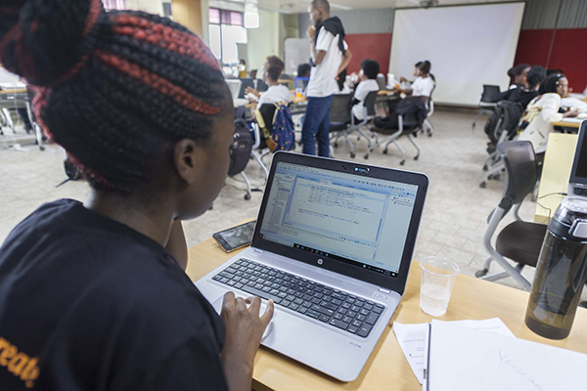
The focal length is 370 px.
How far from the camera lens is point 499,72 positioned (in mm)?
9039

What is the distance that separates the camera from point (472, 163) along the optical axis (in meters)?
4.76

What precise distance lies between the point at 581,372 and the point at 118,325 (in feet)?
2.13

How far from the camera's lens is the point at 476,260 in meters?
2.43

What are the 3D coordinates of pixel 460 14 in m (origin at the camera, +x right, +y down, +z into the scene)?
(4.18, -4.55, 9.22)

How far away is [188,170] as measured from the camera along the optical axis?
20.8 inches

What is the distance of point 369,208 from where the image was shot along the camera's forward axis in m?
0.86

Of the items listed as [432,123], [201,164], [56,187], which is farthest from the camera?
[432,123]

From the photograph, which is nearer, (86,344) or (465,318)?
(86,344)

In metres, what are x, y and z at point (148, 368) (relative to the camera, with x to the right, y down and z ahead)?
(-0.16, 0.20, 0.42)

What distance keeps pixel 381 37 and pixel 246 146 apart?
31.0 ft

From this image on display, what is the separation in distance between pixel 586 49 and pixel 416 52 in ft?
12.3

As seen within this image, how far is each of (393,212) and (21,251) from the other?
27.1 inches

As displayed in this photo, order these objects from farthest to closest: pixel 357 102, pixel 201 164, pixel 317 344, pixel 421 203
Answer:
pixel 357 102, pixel 421 203, pixel 317 344, pixel 201 164

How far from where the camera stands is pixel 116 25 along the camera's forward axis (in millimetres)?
460

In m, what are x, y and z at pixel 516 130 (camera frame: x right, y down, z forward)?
(2.39, -0.70, 3.94)

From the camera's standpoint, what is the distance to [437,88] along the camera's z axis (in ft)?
32.9

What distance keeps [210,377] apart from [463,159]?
512cm

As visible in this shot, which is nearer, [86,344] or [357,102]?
[86,344]

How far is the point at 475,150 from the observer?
551 centimetres

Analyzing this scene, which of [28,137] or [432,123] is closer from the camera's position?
[28,137]

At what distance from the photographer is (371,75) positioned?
5559 mm

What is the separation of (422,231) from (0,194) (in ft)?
12.5
